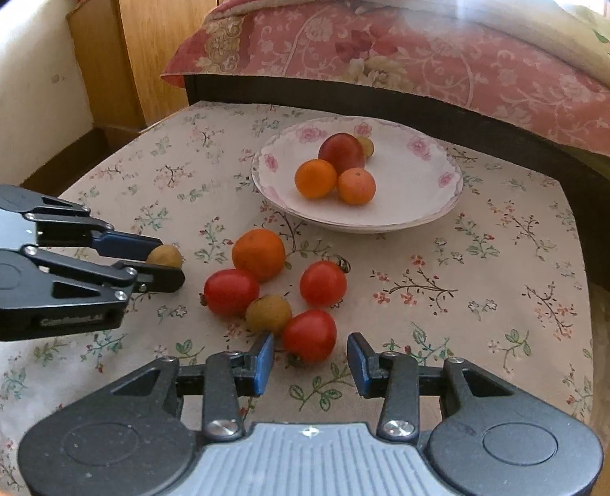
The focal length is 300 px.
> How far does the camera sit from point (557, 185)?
Approx. 25.7 cm.
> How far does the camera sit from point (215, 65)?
Approx. 40.6 cm.
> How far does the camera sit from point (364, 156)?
Approx. 25.2 cm.
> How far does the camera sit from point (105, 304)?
Approx. 11.5 cm.
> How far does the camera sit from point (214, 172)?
Approx. 30.4 cm.
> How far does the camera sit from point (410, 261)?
Approx. 21.0 cm.
